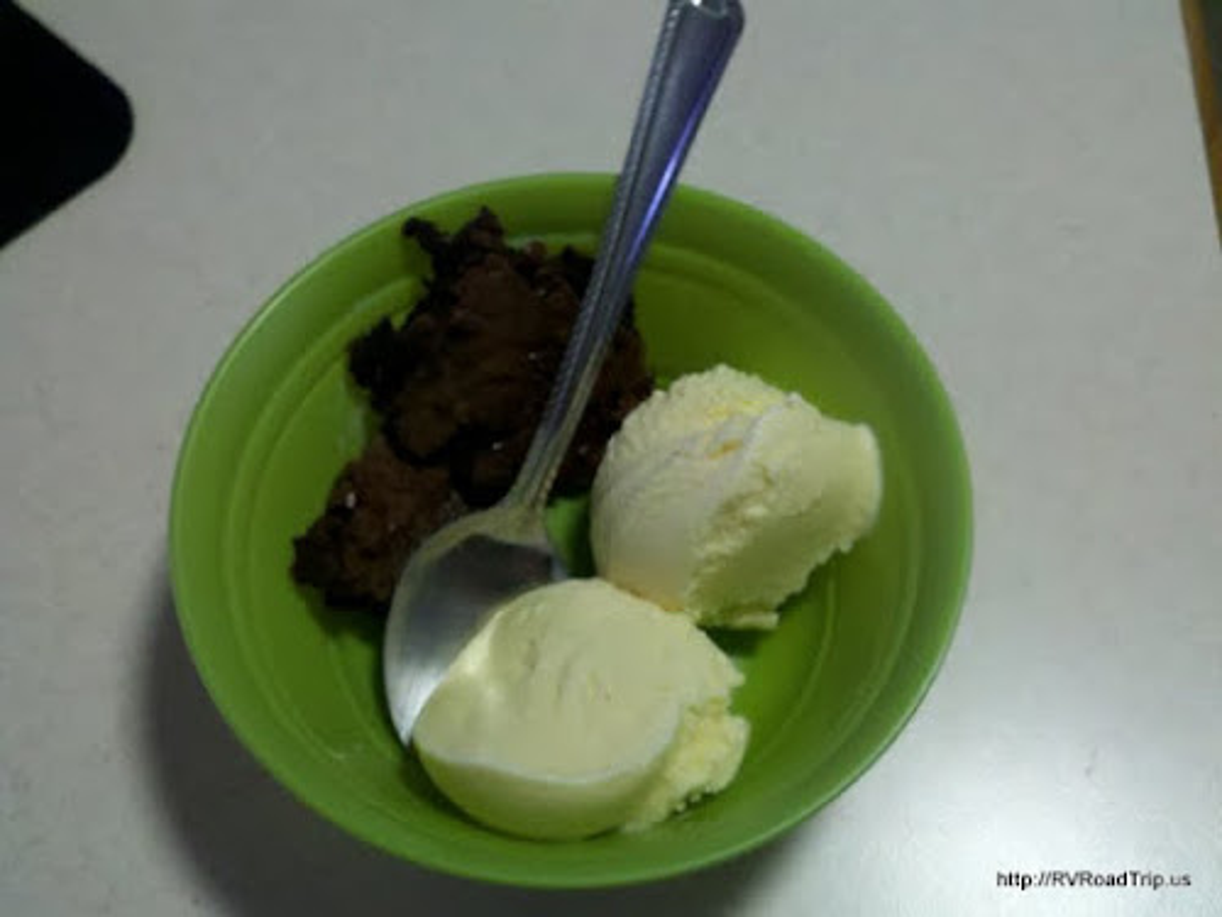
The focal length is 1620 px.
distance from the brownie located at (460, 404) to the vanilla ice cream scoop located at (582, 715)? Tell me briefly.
Best guess: 2.8in.
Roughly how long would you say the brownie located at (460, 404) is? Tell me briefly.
close to 3.5in
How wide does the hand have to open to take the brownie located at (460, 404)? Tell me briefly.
2.2in wide.
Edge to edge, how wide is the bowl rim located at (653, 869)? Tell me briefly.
5.6in
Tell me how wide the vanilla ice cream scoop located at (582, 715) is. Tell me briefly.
Close to 2.4in.
